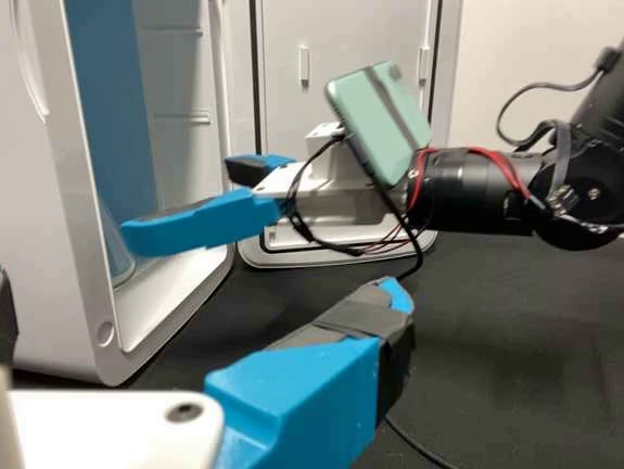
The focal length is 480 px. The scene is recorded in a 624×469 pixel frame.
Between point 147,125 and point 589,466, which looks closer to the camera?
point 589,466

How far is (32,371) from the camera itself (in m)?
0.38

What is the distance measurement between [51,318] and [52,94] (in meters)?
0.15

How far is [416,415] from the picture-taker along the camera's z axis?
1.168ft

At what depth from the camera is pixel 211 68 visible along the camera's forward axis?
1.660ft

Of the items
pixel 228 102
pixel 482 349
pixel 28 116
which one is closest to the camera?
pixel 28 116

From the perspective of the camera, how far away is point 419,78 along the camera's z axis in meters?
0.56

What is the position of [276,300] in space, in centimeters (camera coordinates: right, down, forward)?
(-3.9, 7.1, 52.3)

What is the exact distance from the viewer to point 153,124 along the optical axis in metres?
0.53

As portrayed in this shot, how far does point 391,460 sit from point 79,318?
0.23 m

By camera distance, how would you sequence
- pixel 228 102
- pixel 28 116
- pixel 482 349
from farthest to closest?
pixel 228 102 → pixel 482 349 → pixel 28 116

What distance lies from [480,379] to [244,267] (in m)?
0.32

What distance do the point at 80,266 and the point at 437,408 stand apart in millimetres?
274

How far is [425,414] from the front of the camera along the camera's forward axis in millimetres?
357

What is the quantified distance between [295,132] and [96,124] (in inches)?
8.01

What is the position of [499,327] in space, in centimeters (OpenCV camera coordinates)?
(18.3, 9.0, 47.0)

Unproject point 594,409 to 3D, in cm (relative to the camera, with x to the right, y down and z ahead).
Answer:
(21.0, 13.1, 36.1)

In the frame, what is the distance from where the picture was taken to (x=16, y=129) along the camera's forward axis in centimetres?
29.9

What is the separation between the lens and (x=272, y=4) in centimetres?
50.4

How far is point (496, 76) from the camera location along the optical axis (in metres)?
0.69

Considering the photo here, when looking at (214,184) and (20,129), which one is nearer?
(20,129)

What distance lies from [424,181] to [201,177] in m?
0.29

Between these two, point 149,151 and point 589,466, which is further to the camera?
point 149,151
